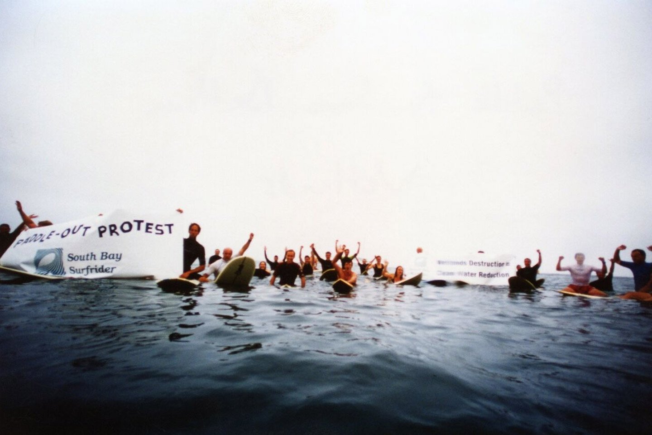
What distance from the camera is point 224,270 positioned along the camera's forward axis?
9094 millimetres

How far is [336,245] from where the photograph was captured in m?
12.7

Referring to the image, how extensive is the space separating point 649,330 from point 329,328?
5.75m

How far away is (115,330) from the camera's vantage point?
147 inches

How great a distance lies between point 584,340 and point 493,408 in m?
3.48

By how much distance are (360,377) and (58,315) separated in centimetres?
462

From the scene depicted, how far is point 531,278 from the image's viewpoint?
13438mm

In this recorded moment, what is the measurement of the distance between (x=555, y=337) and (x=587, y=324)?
170 cm

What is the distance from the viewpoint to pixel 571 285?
11.0 meters

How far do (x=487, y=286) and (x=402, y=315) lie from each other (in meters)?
11.4

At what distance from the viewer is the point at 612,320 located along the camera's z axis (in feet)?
19.4

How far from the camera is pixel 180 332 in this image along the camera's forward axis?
12.4ft

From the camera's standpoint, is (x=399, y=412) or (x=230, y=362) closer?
(x=399, y=412)

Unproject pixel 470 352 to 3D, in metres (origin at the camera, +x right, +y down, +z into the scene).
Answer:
(1.88, 1.75, 3.67)

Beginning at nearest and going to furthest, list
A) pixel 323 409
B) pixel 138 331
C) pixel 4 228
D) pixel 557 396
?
pixel 323 409 < pixel 557 396 < pixel 138 331 < pixel 4 228

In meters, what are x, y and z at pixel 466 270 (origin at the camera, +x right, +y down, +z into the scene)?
(7.77, 2.94, 15.58)

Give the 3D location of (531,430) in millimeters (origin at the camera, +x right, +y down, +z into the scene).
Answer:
(1455, 1506, 1998)

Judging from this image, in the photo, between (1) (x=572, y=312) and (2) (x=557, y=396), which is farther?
(1) (x=572, y=312)

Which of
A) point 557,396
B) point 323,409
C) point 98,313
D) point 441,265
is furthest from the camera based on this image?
point 441,265

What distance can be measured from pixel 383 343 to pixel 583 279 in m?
11.4

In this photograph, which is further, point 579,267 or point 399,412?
point 579,267

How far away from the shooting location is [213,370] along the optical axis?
2.64m

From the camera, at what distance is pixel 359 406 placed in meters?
2.13
